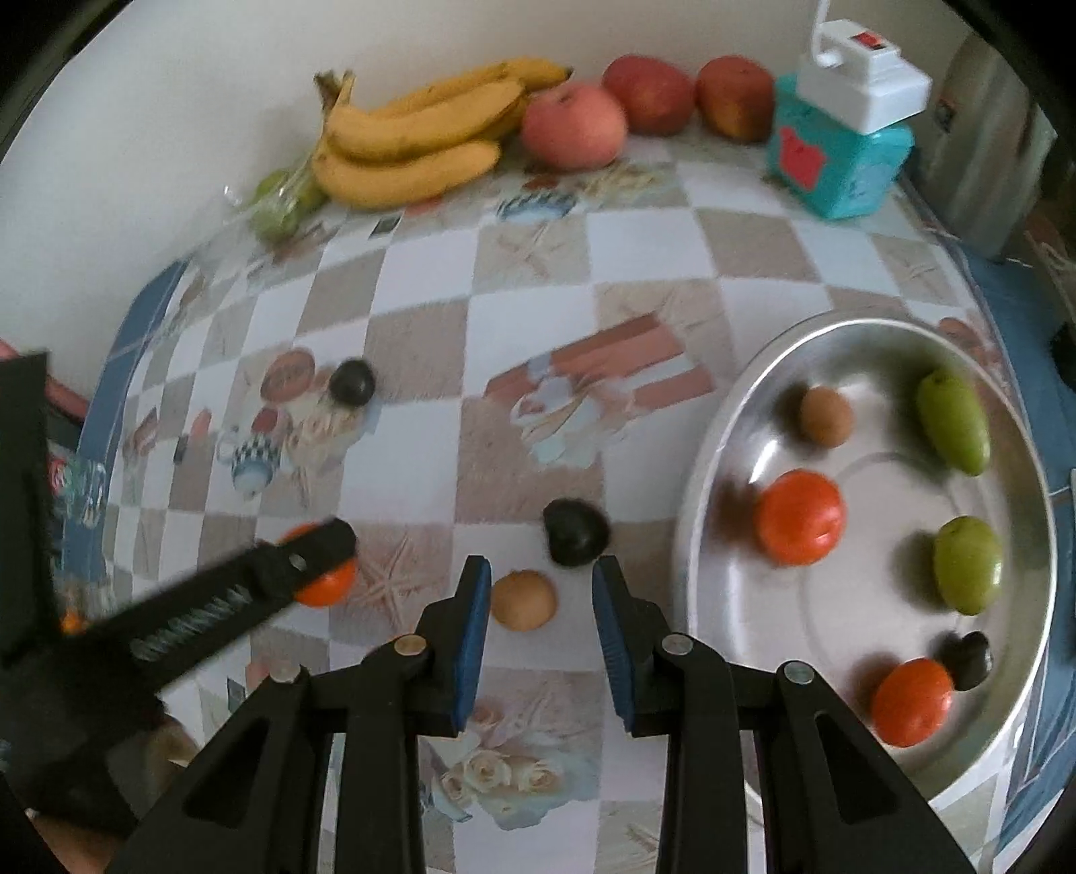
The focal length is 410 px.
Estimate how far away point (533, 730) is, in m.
0.146
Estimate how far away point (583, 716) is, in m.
0.145
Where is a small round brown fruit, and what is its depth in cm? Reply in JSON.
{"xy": [827, 420], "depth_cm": 14.0}
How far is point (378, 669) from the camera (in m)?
0.069
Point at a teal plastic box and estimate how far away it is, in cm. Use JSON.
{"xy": [838, 186], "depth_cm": 15.9}
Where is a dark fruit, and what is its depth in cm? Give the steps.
Position in the image: (577, 529)
Opposite edges: (571, 499), (584, 563)
Size in the image = √((584 − 571)² + (563 − 499)²) = 65 px
Actual size ≈ 2.5 cm
Distance = focal length × actual size ÷ size in the image = 410 × 2.5 ÷ 65 = 15.8 cm
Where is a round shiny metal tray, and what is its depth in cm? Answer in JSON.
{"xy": [861, 611], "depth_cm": 13.0}
